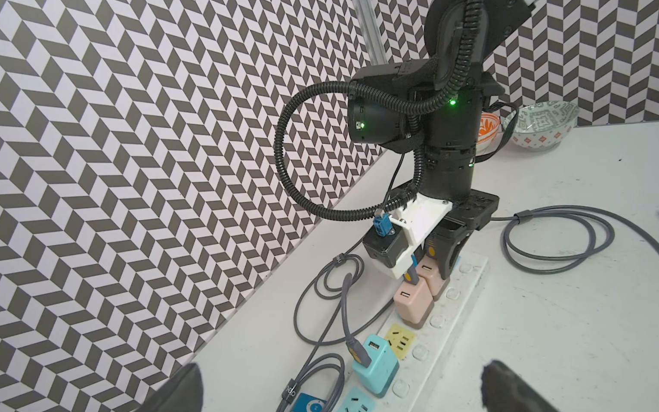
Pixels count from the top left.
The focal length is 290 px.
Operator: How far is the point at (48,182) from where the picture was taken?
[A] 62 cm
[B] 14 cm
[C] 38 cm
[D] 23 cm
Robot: C
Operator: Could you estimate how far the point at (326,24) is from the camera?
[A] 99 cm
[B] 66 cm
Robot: B
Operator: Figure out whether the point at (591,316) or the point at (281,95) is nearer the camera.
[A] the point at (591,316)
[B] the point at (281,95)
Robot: A
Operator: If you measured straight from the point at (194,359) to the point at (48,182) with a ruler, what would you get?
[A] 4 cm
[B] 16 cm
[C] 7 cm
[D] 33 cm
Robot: D
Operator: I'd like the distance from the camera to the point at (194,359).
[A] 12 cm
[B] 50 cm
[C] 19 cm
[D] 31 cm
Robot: B
